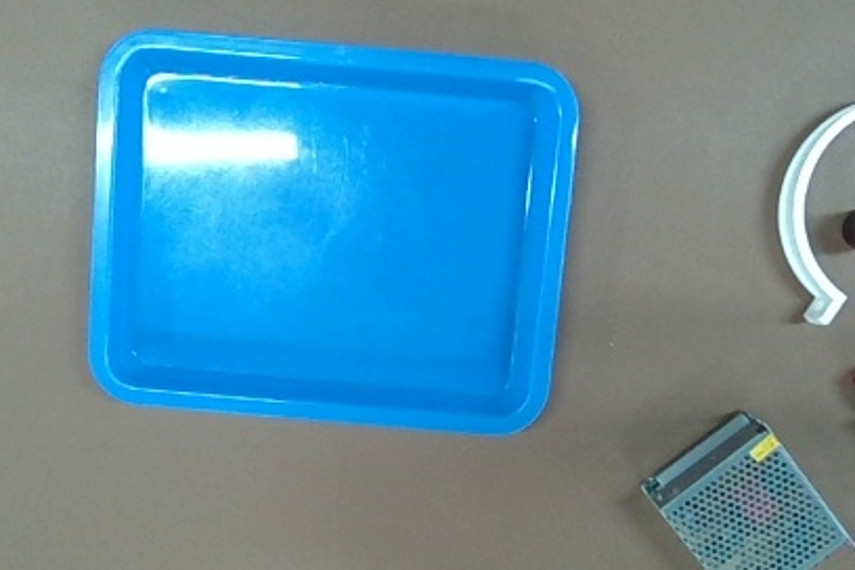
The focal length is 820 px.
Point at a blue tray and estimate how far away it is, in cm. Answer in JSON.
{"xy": [332, 223], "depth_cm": 60.2}
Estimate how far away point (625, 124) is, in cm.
59.6
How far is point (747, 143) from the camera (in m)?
0.598
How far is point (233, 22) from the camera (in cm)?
58.4
